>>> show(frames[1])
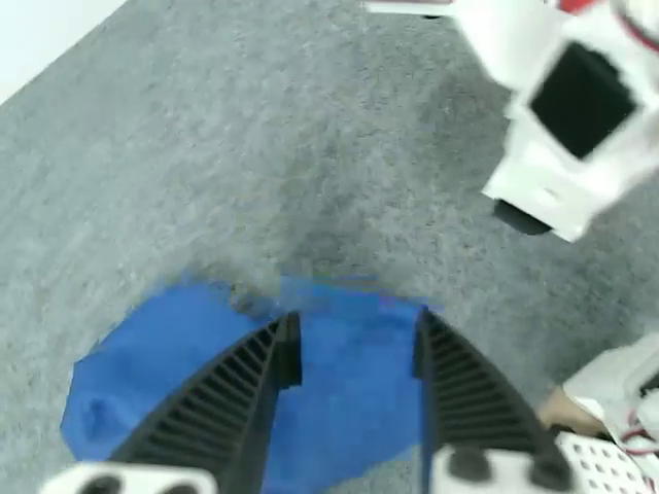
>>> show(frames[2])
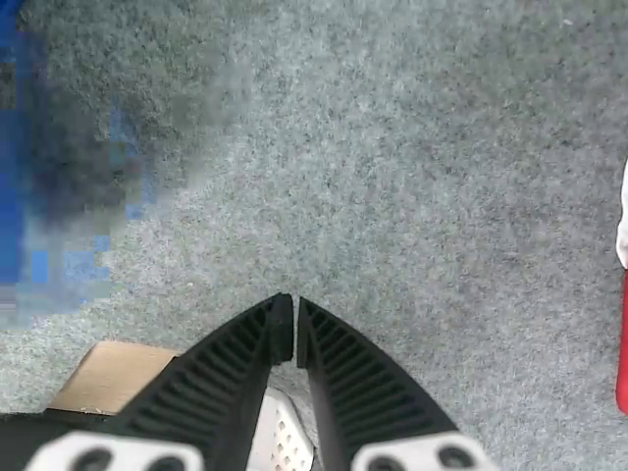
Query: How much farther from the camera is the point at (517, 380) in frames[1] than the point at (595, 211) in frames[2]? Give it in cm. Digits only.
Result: 9.7
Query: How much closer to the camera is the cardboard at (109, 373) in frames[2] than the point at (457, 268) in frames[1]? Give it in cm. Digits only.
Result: 8.4
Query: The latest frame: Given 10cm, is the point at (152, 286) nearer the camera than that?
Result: no
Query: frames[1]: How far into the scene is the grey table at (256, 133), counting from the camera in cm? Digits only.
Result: 39.3
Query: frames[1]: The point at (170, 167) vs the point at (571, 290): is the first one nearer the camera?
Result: no
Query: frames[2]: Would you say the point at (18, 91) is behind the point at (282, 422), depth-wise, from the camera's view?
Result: no
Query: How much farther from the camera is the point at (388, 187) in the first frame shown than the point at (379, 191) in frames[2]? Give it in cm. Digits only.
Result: 15.4
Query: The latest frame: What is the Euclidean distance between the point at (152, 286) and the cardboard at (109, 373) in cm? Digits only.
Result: 7.0
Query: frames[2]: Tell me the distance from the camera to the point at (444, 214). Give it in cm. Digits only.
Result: 21.7
